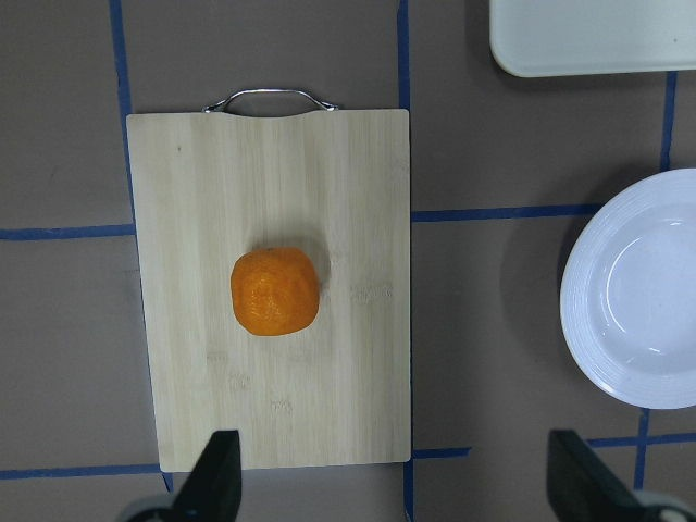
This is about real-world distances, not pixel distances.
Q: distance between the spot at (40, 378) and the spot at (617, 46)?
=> roughly 60.7 cm
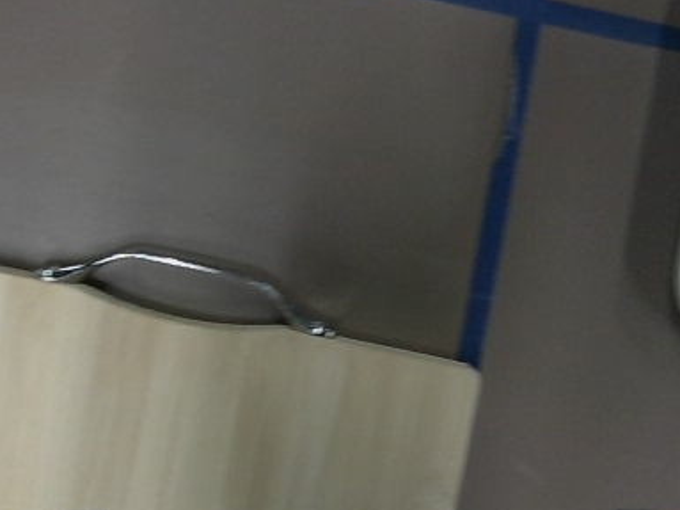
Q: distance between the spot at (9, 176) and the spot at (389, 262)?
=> roughly 15.5 cm
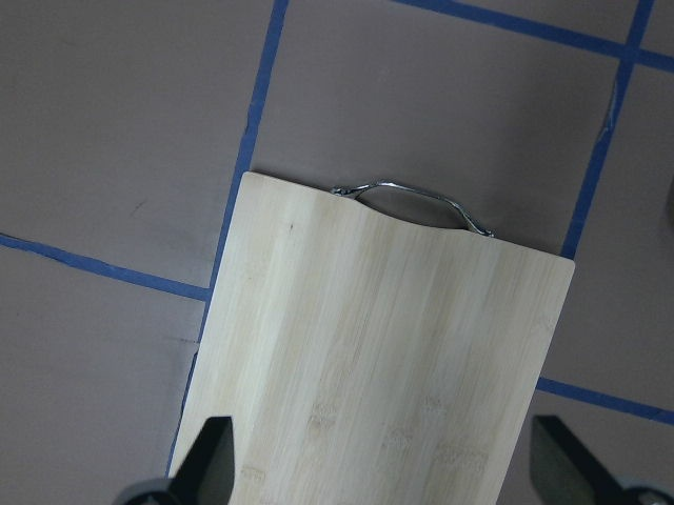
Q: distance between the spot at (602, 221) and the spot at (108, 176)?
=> roughly 35.7 cm
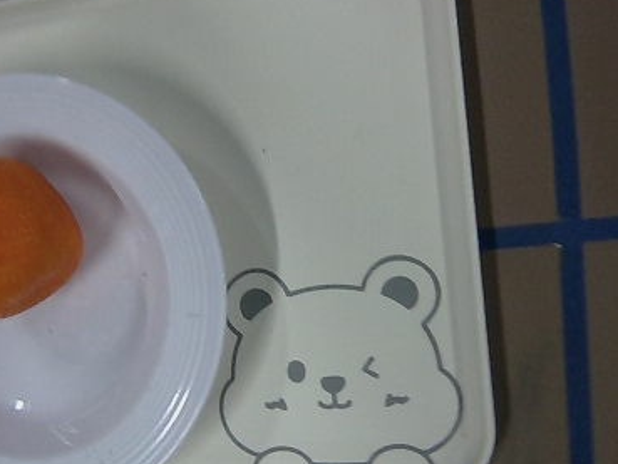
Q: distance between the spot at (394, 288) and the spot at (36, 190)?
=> roughly 17.4 cm
